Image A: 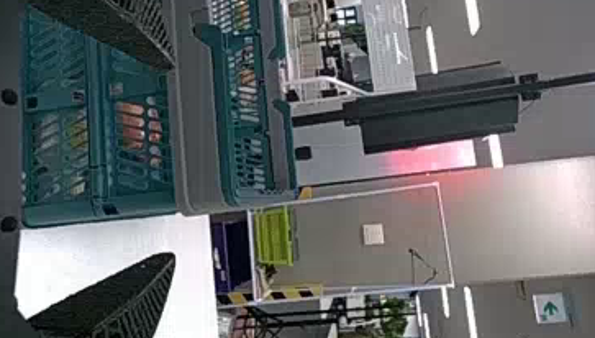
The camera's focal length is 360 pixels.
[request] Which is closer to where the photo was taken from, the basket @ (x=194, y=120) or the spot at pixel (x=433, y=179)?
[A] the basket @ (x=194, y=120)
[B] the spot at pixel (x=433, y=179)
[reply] [A]
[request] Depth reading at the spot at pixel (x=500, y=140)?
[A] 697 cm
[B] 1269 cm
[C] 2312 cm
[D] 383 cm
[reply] [D]
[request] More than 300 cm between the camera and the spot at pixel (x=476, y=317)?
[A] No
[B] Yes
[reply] [B]
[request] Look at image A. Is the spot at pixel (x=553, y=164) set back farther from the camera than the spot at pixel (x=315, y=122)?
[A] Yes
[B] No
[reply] [A]
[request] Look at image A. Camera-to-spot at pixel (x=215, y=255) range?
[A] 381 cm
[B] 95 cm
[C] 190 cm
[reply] [C]
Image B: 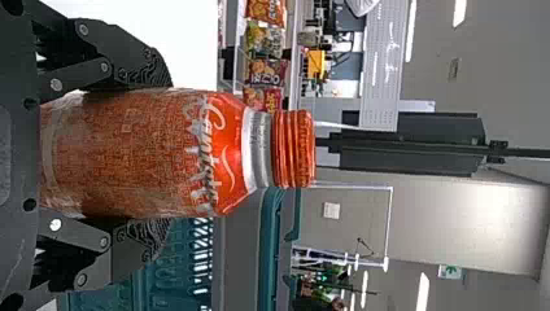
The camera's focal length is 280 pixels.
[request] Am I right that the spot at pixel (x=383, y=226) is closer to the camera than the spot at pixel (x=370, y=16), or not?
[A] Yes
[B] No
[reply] [B]
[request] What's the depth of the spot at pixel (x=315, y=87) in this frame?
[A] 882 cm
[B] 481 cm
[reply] [A]
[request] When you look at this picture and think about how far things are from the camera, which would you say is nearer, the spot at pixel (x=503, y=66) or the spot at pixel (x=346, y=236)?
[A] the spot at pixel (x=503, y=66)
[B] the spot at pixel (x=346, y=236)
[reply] [B]
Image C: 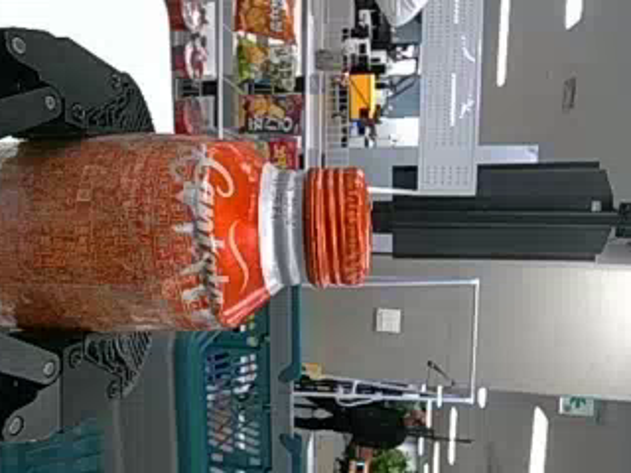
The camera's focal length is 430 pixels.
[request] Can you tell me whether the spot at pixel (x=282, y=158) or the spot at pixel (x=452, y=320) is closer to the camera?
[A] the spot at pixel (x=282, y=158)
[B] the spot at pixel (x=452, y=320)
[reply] [A]
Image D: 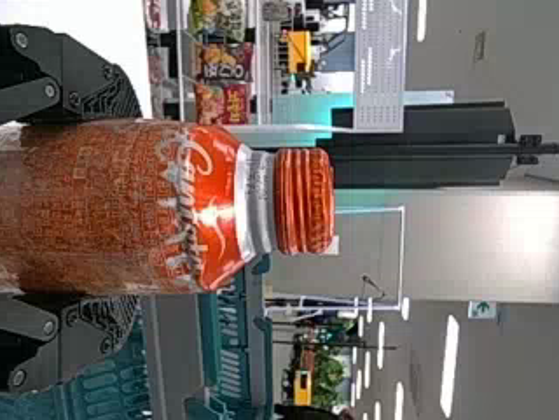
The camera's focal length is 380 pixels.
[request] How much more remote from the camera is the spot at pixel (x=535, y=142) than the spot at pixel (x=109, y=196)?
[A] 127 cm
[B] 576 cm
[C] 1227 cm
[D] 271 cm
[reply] [A]
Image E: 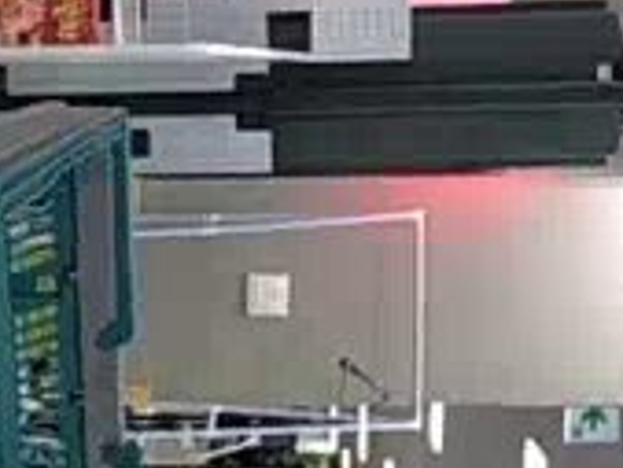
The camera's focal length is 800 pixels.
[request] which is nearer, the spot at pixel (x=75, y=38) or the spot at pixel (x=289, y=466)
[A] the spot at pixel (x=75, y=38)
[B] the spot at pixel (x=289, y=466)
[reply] [A]
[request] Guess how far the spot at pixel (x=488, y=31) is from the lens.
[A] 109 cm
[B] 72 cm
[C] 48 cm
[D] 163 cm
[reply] [D]
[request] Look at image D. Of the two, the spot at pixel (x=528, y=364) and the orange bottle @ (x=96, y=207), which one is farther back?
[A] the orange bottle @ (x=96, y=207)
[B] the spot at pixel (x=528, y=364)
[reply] [B]
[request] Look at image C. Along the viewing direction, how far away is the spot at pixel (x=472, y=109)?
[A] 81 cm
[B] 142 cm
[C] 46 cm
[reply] [B]
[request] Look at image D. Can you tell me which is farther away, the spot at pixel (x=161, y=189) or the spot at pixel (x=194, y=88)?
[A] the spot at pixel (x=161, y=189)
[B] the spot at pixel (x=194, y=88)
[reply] [B]
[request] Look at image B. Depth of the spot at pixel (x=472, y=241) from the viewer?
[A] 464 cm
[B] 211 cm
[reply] [B]
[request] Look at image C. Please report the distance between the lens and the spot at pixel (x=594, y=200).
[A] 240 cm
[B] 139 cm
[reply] [B]
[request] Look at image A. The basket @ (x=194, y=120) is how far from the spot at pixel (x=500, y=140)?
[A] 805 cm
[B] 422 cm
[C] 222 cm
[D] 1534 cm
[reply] [B]
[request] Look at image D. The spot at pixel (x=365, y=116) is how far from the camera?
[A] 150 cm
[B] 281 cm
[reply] [A]
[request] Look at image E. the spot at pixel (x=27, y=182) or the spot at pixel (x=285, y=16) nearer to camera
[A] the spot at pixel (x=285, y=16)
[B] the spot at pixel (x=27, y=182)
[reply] [B]
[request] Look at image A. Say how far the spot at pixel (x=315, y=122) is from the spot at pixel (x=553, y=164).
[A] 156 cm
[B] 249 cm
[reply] [A]
